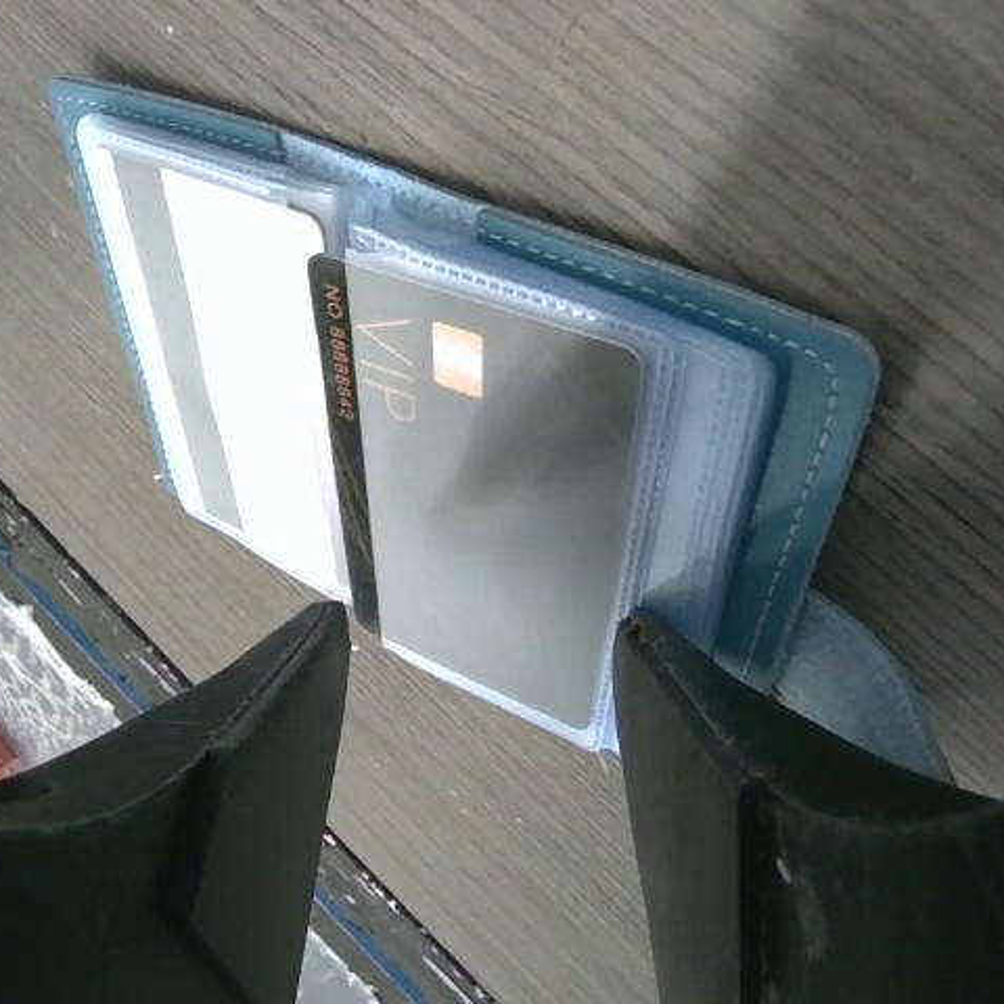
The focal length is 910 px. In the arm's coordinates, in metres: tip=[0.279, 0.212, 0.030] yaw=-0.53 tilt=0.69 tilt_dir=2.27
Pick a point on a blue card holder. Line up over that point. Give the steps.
Blue card holder: at (827, 364)
Where the gripper would land: (510, 590)
Error right in the picture ~ 0.042 m
Error up in the picture ~ 0.056 m
Picture right, in the arm's axes = (cos(yaw), sin(yaw)) = (cos(-0.53), sin(-0.53)) = (0.863, -0.506)
Picture up, in the arm's axes = (-sin(yaw), cos(yaw)) = (0.506, 0.863)
Move = error right * picture right + error up * picture up = 0.042 * (0.863, -0.506) + 0.056 * (0.506, 0.863) = (0.065, 0.027) m
New position = tip + move = (0.279, 0.212) + (0.065, 0.027) = (0.344, 0.239) m
Distance to move = sqrt(0.065**2 + 0.027**2) = 0.070 m
Lined up before moving (within 0.02 m)? 0.070 >= 0.02, so no
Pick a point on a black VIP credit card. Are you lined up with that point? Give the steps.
Black VIP credit card: at (494, 396)
Where the gripper would land: (510, 590)
Error right in the picture ~ -0.002 m
Error up in the picture ~ 0.039 m
Picture right, in the arm's axes = (cos(yaw), sin(yaw)) = (cos(-0.53), sin(-0.53)) = (0.863, -0.506)
Picture up, in the arm's axes = (-sin(yaw), cos(yaw)) = (0.506, 0.863)
Move = error right * picture right + error up * picture up = -0.002 * (0.863, -0.506) + 0.039 * (0.506, 0.863) = (0.018, 0.035) m
New position = tip + move = (0.279, 0.212) + (0.018, 0.035) = (0.297, 0.247) m
Distance to move = sqrt(0.018**2 + 0.035**2) = 0.039 m
Lined up (within 0.02 m)? 0.039 >= 0.02, so no
